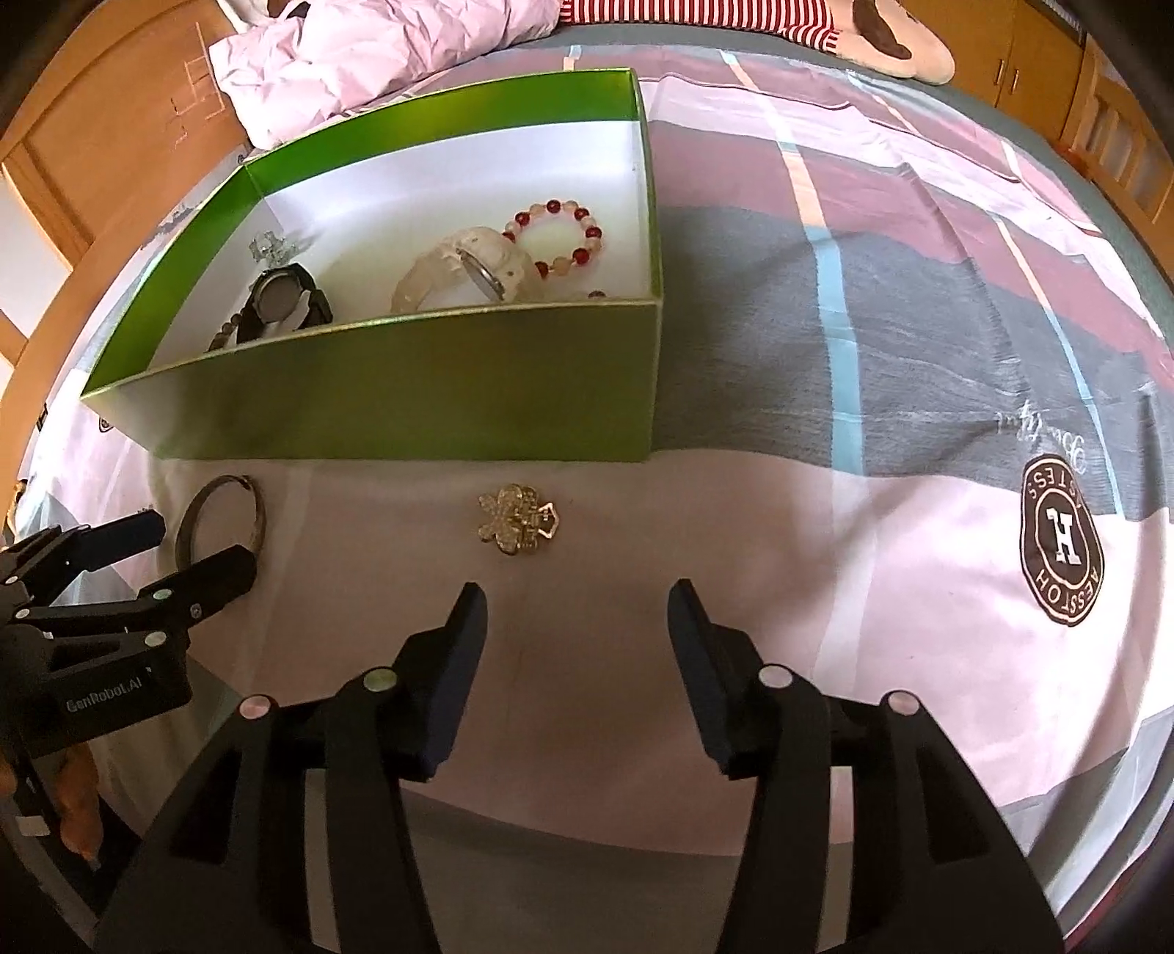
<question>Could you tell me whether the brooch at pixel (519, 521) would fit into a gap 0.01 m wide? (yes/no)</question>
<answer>No.</answer>
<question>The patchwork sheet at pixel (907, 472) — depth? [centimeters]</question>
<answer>Looks like 13.7 cm.</answer>
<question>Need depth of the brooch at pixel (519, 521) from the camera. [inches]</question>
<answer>I'd say 5.6 in.</answer>
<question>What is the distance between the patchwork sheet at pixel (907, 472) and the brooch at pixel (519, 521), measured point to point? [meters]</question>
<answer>That's roughly 0.143 m.</answer>
